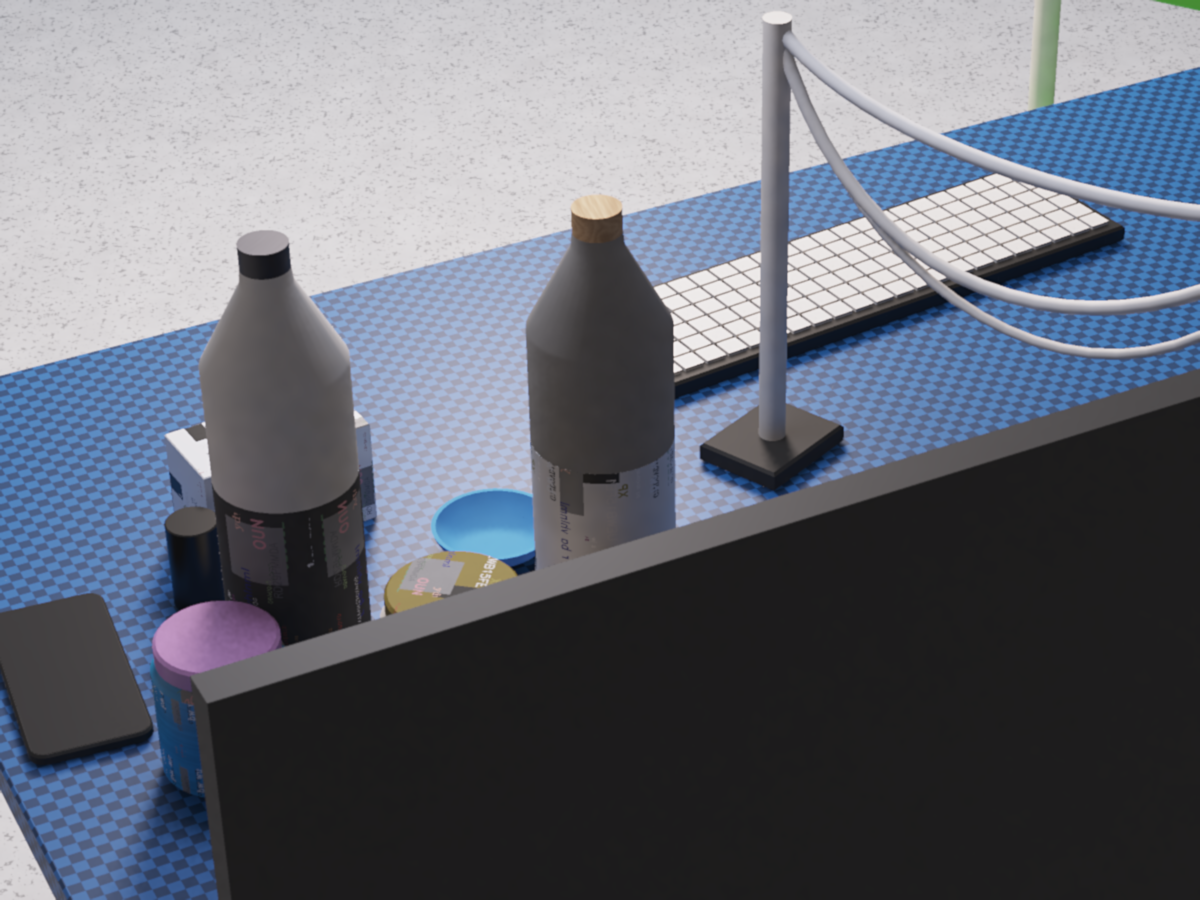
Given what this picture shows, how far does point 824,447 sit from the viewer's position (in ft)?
6.51

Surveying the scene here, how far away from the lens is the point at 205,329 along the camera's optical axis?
7.066ft

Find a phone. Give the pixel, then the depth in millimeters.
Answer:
(70, 680), 1777 millimeters

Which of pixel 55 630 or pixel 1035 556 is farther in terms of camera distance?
pixel 55 630

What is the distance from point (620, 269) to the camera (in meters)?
1.65

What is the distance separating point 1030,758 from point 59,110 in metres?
3.14

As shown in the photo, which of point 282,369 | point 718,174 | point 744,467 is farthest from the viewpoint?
point 718,174

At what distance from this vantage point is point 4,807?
2902mm

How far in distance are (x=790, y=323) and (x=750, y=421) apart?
0.14m

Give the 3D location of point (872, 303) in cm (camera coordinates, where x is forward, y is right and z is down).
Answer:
(213.1, 20.4, -10.9)

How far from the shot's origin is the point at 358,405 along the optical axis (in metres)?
2.06

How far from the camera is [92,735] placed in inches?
68.14

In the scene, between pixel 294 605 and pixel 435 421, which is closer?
pixel 294 605

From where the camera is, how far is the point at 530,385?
169.6 centimetres

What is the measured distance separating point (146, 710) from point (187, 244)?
220.8cm

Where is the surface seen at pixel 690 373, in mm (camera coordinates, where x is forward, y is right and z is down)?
(2058, 65, -55)

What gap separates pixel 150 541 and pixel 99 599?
0.08m

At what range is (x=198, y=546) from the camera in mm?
1817

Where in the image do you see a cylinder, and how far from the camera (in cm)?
(194, 556), 182.1 cm
